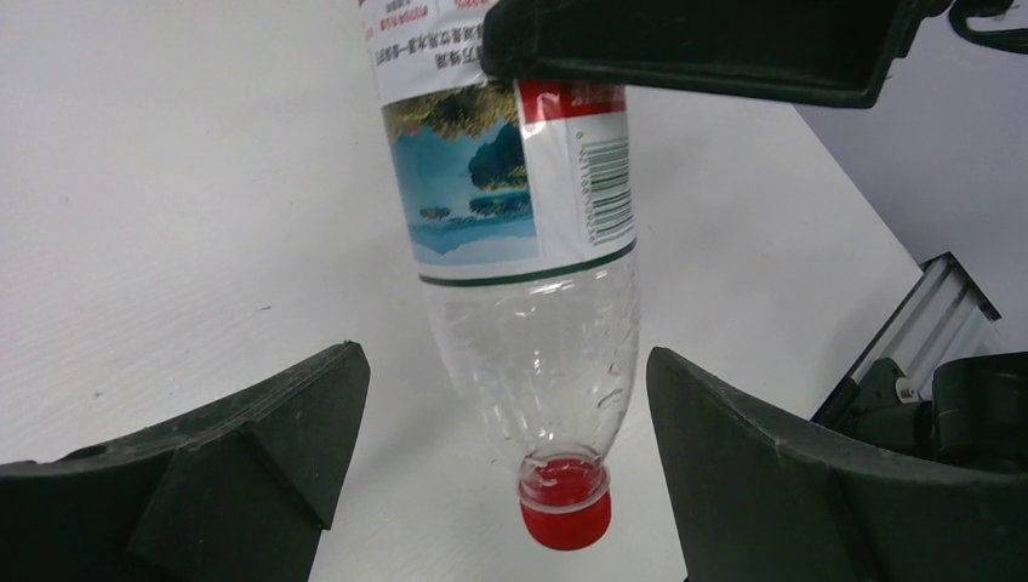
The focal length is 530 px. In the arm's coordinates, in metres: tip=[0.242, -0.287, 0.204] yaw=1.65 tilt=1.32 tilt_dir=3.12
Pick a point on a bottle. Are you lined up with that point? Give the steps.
Bottle: at (508, 148)
Where the gripper would land if it went straight down: (504, 355)
Gap right in the image ≈ -0.017 m
Gap up in the image ≈ 0.031 m
Image right, in the arm's axes = (cos(yaw), sin(yaw)) = (cos(1.65), sin(1.65)) = (-0.079, 0.997)
Image up, in the arm's axes = (-sin(yaw), cos(yaw)) = (-0.997, -0.079)
Move = gap right · image right + gap up · image up = -0.017 · (-0.079, 0.997) + 0.031 · (-0.997, -0.079) = (-0.030, -0.019) m
Target = tip + move = (0.242, -0.287) + (-0.030, -0.019) = (0.212, -0.306) m
Length of the move = √((-0.030)² + (-0.019)²) = 0.036 m
Lined up (within 0.02 m)? 0.036 ≥ 0.02, so no
